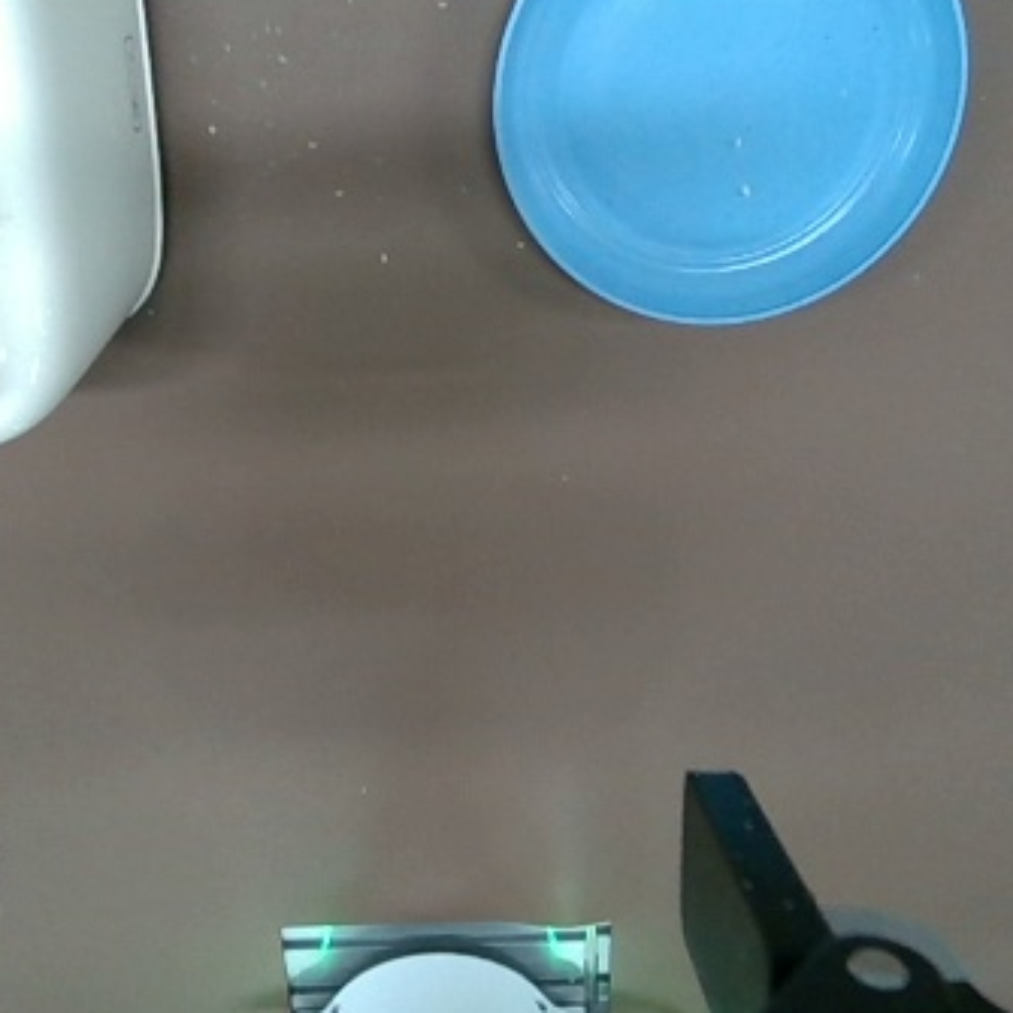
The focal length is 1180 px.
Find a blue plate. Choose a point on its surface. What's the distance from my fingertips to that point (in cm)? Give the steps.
Where the fingertips would meet: at (342, 797), depth ≈ 16.4 cm
Blue plate: at (730, 92), depth ≈ 50.9 cm
Ahead = object depth − fingertip depth = 50.9 − 16.4 = 34.5 cm
Right of the fingertips ≈ 14.7 cm
Down from the fingertips ≈ -17.6 cm
Straight-line distance = √(ahead² + right² + down²) = √(34.5² + 14.7² + (-17.6)²) = 41.4 cm
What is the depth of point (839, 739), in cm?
64.2
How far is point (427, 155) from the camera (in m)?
0.524
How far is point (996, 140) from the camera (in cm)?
52.0
